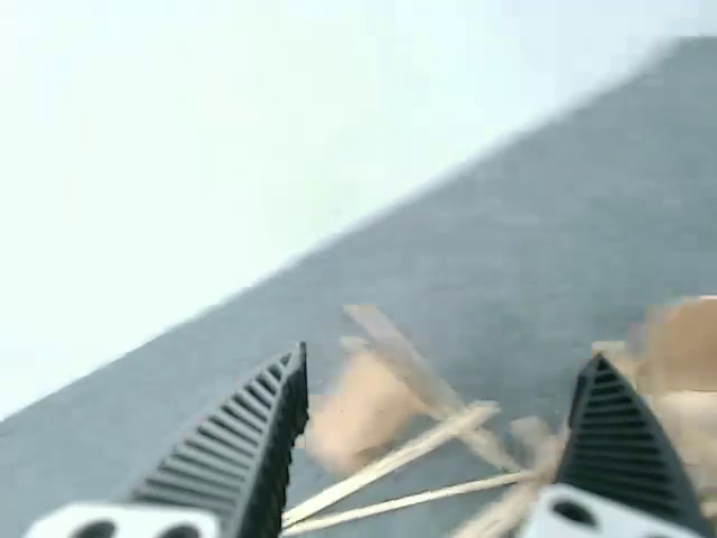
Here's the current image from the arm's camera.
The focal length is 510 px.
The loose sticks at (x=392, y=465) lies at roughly 15.2 inches from the camera.
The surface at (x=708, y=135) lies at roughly 22.1 inches from the camera.
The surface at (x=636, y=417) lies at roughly 3.7 inches from the camera.
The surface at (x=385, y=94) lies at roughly 20.5 inches from the camera.
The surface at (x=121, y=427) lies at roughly 18.0 inches from the camera.
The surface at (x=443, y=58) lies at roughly 20.2 inches from the camera.
